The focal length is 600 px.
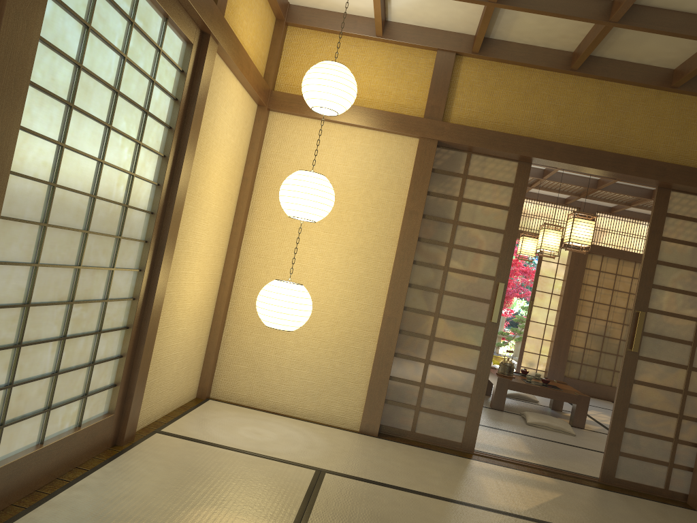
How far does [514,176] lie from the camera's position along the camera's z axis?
459 cm

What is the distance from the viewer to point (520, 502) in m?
3.58

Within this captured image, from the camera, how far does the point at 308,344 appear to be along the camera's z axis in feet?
14.9

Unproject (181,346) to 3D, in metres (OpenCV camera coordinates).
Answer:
(-1.09, 0.56, 3.93)

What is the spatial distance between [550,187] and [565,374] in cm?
301

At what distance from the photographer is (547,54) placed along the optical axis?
14.5 feet

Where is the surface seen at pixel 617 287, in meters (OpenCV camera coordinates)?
(4.25, 0.40, 9.56)

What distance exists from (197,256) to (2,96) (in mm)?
2175

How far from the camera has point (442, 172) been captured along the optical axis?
4629 mm

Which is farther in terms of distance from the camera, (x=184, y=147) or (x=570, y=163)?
(x=570, y=163)

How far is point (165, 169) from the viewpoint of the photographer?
3.11 metres

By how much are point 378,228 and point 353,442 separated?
60.9 inches

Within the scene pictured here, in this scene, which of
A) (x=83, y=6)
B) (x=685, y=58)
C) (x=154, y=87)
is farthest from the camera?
(x=685, y=58)

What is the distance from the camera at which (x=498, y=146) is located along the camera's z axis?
4.41 m

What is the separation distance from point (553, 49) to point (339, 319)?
2.52m

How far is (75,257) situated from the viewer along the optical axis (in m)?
2.47

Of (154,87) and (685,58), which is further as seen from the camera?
(685,58)

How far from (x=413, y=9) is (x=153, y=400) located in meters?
3.13

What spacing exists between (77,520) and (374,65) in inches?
141

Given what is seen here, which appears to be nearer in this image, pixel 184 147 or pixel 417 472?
pixel 184 147

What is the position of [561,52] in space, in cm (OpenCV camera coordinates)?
(155, -152, 440)

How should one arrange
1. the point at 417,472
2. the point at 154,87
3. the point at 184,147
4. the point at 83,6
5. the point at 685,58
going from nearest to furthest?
the point at 83,6 < the point at 154,87 < the point at 184,147 < the point at 417,472 < the point at 685,58

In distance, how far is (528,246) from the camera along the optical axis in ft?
26.8
